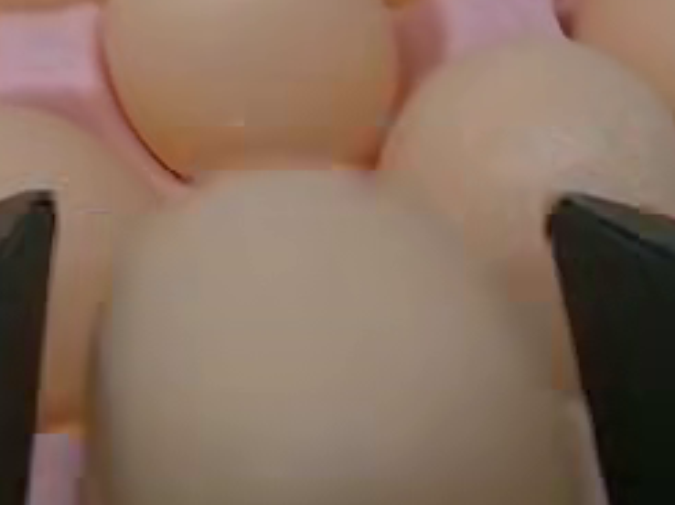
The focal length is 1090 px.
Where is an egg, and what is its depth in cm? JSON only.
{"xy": [338, 465], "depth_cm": 7.8}
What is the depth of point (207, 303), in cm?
8.6
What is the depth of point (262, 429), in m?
0.080
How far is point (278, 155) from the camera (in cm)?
13.6
